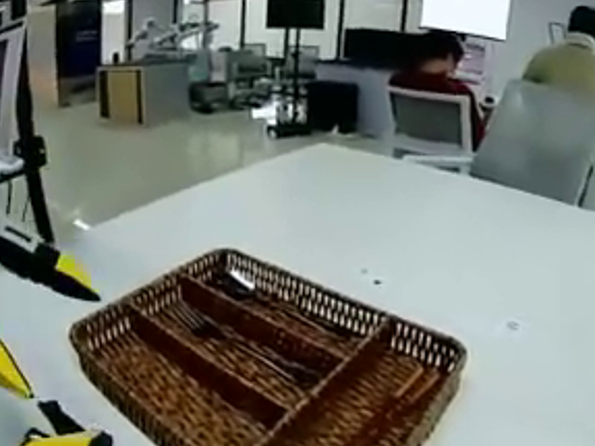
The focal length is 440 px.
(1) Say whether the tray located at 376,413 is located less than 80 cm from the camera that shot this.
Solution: yes
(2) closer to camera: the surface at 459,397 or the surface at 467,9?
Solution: the surface at 459,397
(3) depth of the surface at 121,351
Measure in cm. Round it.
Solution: about 46 cm
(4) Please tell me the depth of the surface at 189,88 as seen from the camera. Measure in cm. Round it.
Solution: about 521 cm
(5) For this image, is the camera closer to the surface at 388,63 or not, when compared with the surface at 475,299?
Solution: no
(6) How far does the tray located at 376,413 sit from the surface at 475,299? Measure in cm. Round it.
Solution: about 32 cm
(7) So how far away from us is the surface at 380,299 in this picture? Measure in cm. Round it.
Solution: about 61 cm
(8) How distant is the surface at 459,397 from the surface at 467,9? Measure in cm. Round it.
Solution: about 303 cm
